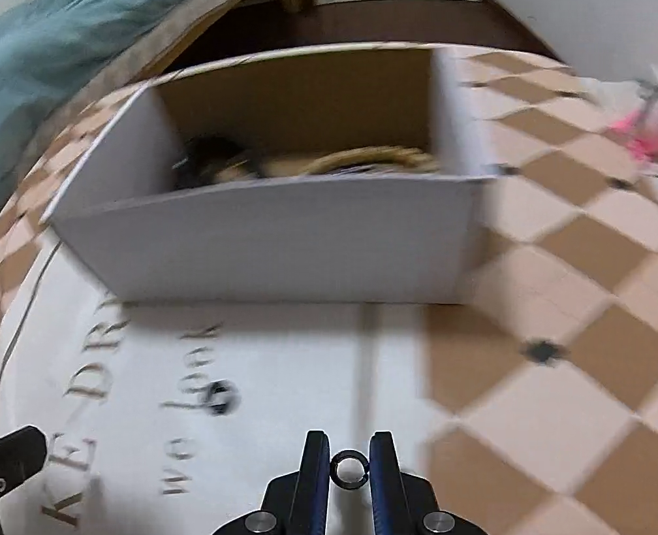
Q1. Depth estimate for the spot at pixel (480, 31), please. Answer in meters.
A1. 1.543

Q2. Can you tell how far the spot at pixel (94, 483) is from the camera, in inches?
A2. 5.5

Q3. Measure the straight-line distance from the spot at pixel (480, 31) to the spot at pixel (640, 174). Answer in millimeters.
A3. 1751

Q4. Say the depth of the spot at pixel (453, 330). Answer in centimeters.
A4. 16.4

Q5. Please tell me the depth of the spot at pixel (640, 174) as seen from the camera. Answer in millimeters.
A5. 215

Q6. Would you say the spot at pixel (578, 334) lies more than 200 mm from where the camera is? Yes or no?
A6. No

